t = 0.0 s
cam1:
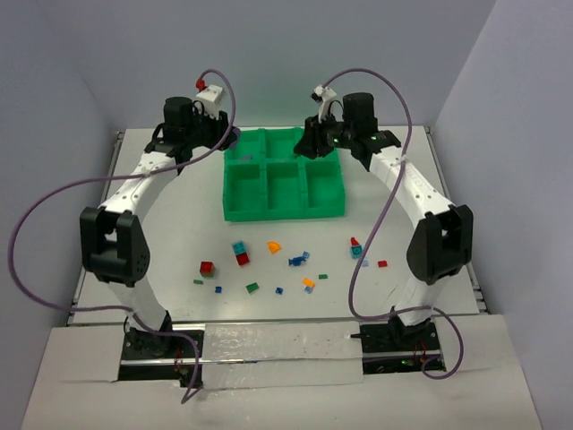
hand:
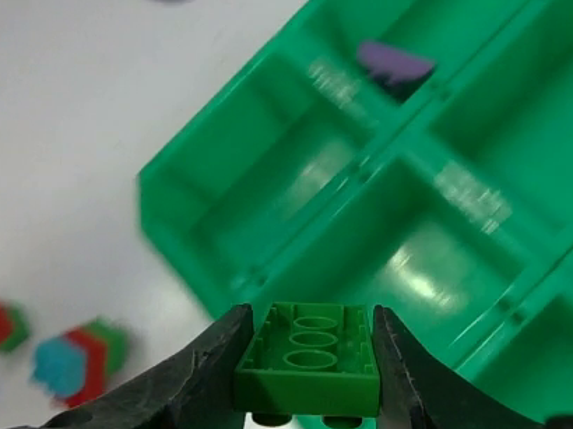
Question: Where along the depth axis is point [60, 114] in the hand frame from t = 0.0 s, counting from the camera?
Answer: ~55.2 centimetres.

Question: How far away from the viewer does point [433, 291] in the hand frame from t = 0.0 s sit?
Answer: ~37.5 centimetres.

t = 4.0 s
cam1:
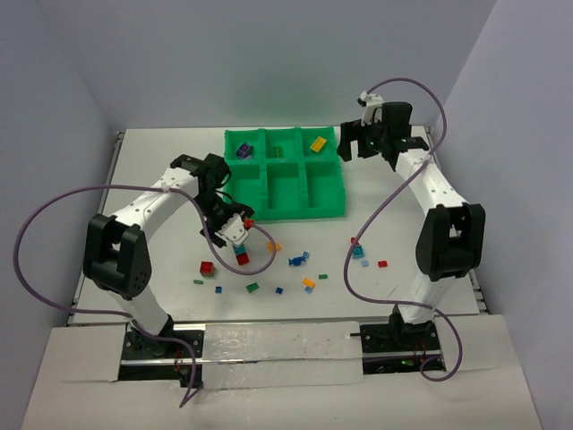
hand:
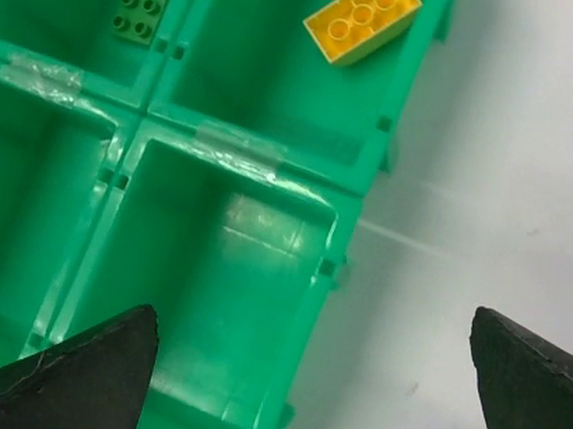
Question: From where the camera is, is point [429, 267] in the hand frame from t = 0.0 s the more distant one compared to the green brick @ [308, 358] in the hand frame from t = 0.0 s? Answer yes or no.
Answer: Yes.

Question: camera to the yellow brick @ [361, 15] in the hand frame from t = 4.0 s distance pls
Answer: ~33.4 centimetres.

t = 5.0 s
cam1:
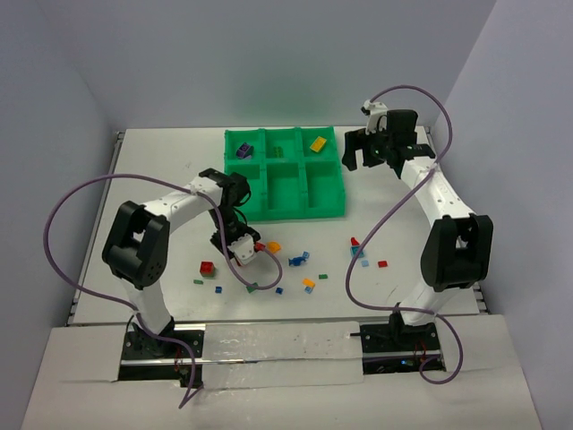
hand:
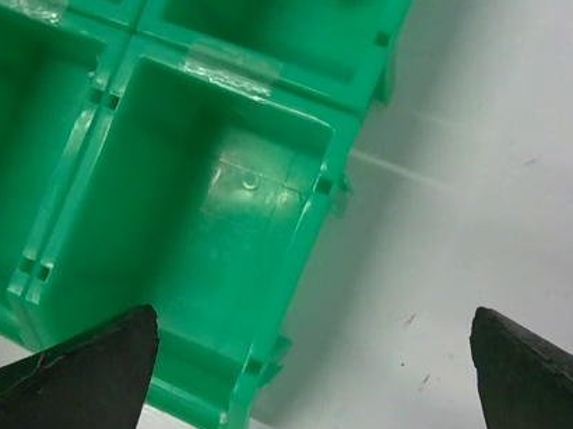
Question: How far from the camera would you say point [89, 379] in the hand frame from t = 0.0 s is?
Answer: ~41.6 centimetres.

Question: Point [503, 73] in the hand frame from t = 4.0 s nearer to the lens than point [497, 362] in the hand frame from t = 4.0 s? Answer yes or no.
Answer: No.

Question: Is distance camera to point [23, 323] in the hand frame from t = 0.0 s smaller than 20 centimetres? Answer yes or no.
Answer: No.

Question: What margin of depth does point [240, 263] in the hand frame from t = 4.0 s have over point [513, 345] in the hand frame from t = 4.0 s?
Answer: ~23.3 centimetres.

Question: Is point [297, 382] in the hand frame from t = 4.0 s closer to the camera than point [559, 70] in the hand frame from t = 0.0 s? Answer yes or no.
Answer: Yes.

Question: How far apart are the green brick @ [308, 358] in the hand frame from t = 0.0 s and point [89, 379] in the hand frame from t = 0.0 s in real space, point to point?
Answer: ~33.9 centimetres.

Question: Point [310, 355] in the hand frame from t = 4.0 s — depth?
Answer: ~32.7 centimetres.

